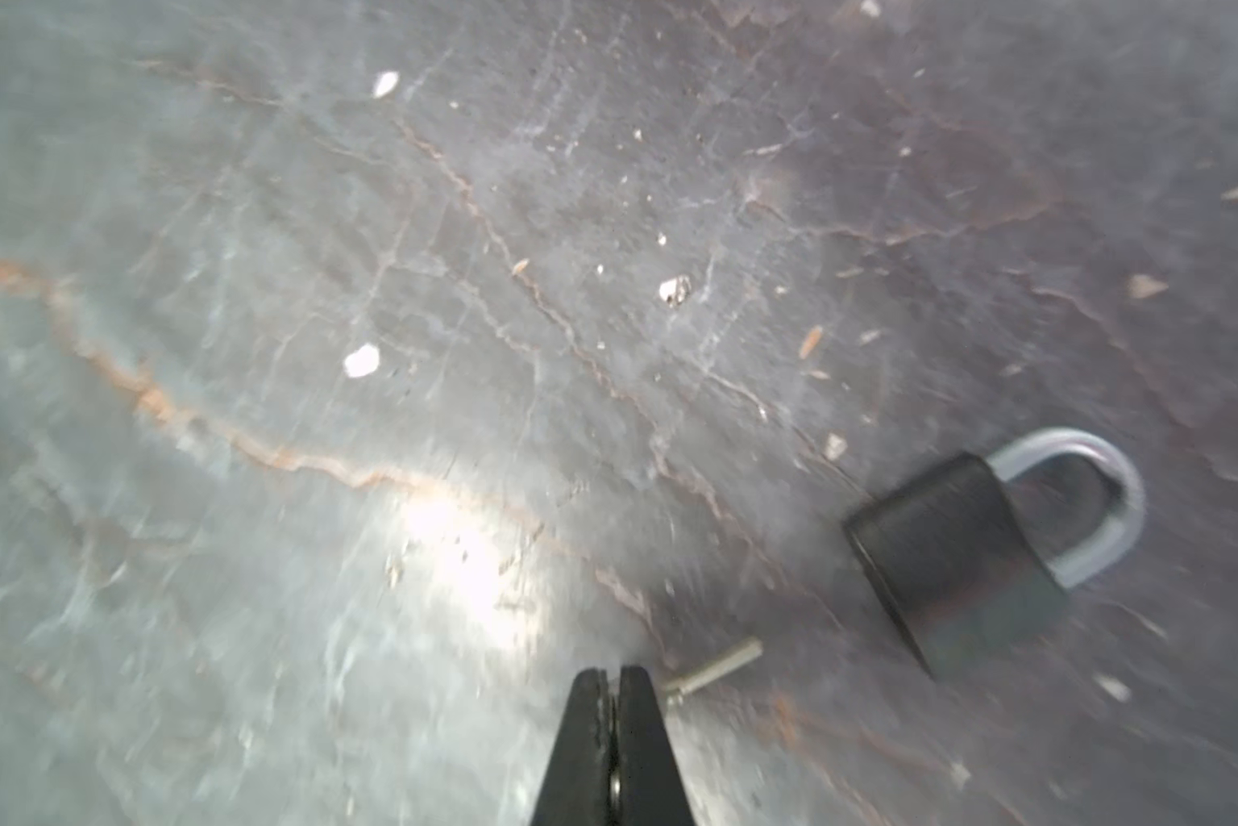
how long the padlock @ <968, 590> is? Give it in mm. 59 mm.
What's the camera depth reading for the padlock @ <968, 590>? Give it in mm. 102 mm.
